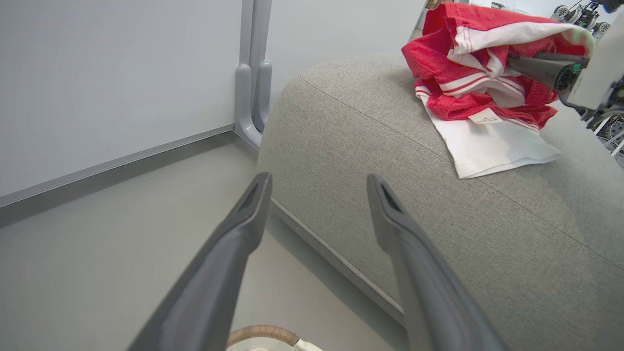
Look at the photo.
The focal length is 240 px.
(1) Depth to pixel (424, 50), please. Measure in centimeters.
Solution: That's 29.2 cm.
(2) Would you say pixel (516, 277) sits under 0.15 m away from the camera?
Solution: no
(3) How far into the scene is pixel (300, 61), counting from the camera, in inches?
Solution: Close to 27.8 in.
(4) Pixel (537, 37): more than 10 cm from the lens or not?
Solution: yes
